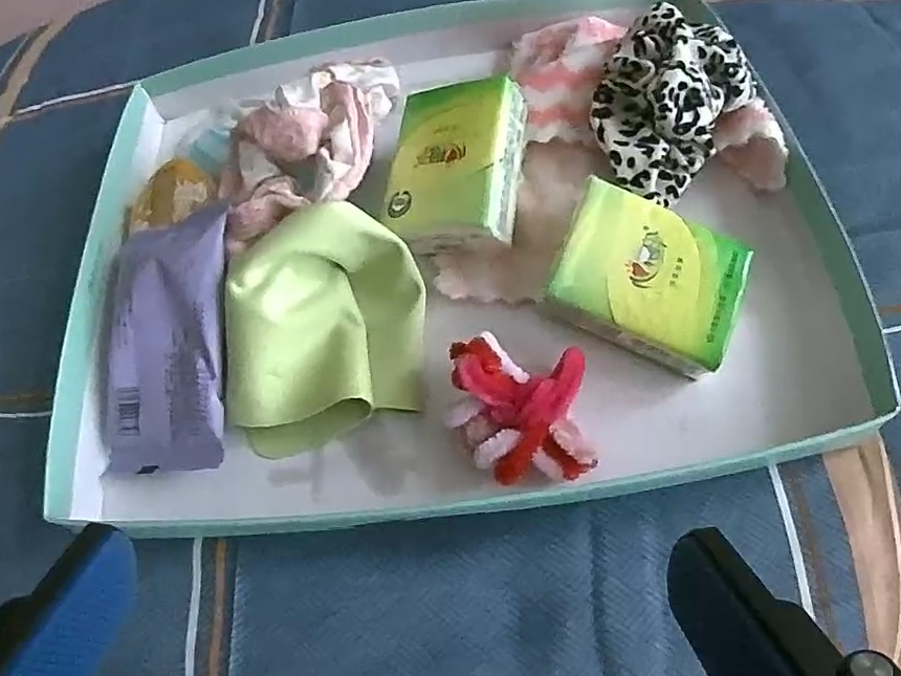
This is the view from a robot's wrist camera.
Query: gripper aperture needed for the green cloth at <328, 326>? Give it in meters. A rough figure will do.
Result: 0.07 meters
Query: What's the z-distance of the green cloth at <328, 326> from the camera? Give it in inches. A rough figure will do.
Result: 9 inches
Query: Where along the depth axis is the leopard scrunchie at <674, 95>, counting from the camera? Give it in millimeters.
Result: 201 millimeters
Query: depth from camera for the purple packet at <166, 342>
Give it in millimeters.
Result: 229 millimeters
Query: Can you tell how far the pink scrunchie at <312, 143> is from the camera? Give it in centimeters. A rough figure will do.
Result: 22 centimeters
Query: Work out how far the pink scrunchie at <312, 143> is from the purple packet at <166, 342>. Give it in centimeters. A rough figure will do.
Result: 9 centimeters
